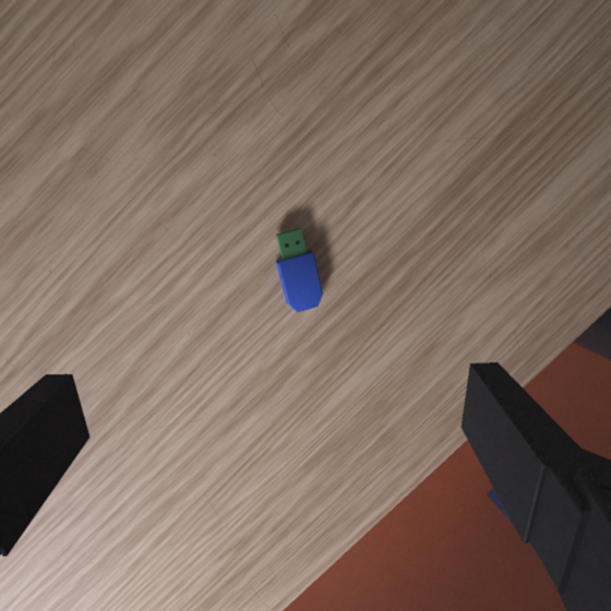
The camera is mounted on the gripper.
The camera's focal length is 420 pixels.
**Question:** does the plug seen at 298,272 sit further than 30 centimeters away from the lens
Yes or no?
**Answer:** no

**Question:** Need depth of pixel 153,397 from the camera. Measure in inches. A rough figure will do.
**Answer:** 8

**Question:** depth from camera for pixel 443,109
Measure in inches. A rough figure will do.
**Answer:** 8

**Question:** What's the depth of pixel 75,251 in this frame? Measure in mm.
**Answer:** 180

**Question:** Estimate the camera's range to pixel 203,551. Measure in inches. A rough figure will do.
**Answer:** 10

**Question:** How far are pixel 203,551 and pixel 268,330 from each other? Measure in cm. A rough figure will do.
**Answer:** 14

